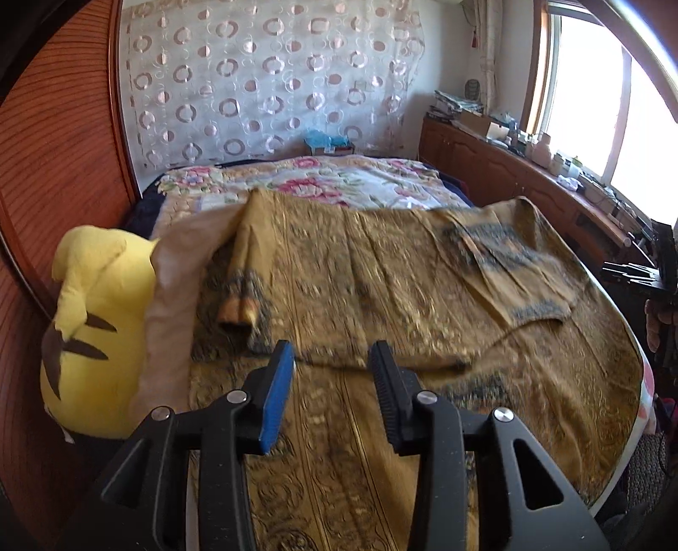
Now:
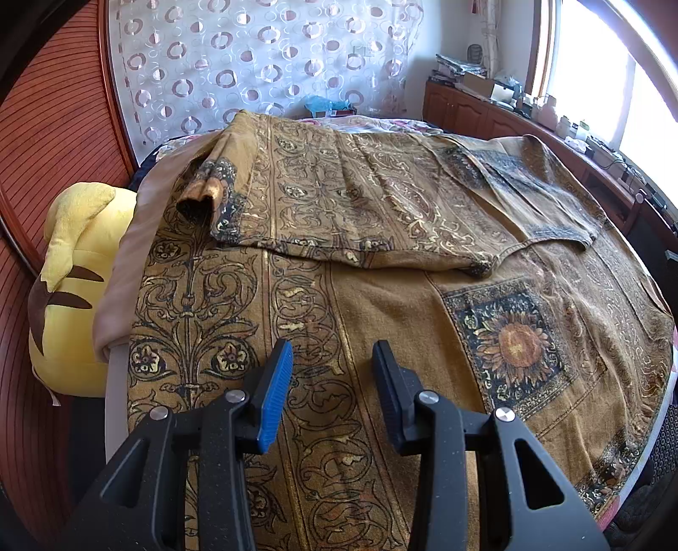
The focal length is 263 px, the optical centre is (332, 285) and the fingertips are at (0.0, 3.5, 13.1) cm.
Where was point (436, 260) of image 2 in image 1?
[427, 362]
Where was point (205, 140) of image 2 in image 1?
[221, 216]
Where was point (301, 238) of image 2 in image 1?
[321, 347]
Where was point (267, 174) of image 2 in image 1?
[286, 272]
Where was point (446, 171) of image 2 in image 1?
[442, 258]
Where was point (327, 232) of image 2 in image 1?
[341, 339]
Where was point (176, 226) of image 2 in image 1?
[210, 326]
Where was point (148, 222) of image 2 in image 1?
[177, 307]
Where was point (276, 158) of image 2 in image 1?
[292, 250]
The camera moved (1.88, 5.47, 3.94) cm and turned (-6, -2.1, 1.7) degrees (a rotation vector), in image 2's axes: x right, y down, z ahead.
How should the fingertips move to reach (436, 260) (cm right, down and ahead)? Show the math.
Same point in image 1: (427, 362)
Lens distortion: too large to triangulate
Depth ≈ 15.9 cm
Right of the camera ≈ 6.7 cm
Down from the camera ≈ -1.7 cm
Offset = (right, down, depth) − fingertips = (6.7, -1.7, 15.9) − (0.0, 3.5, 13.1) = (6.7, -5.2, 2.8) cm
Between the fingers? no
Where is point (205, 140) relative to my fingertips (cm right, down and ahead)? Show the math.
Same point in image 1: (221, 216)
Lens distortion: too large to triangulate
Depth ≈ 22.9 cm
Right of the camera ≈ -13.8 cm
Down from the camera ≈ -15.8 cm
Offset = (right, down, depth) − fingertips = (-13.8, -15.8, 22.9) − (0.0, 3.5, 13.1) = (-13.8, -19.3, 9.8) cm
Between the fingers? no
